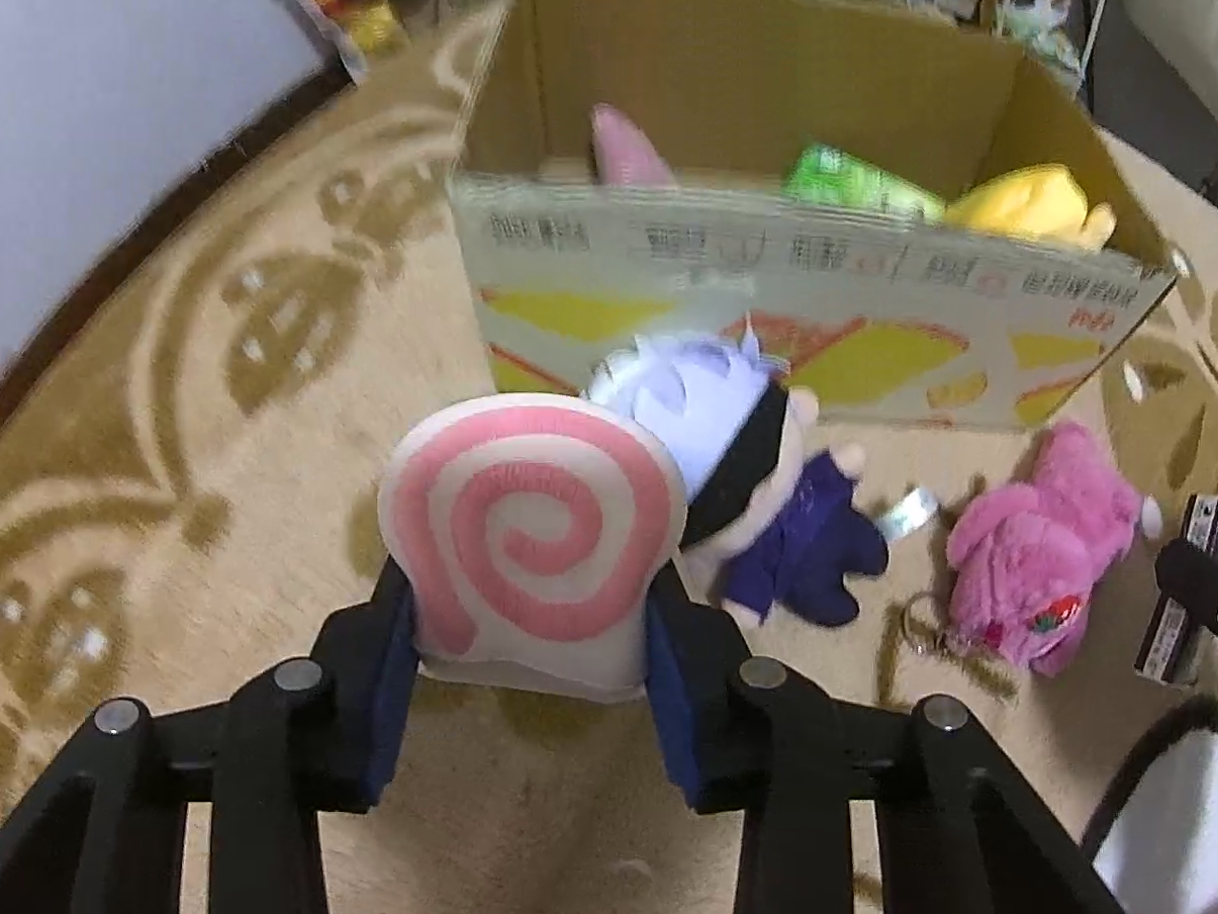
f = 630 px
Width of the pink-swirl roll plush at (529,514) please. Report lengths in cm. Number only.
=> 5.3
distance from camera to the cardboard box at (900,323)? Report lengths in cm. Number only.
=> 16.7
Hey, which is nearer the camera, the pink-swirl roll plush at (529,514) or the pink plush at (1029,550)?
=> pink-swirl roll plush
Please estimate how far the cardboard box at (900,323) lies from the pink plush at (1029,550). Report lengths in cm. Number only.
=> 8.9
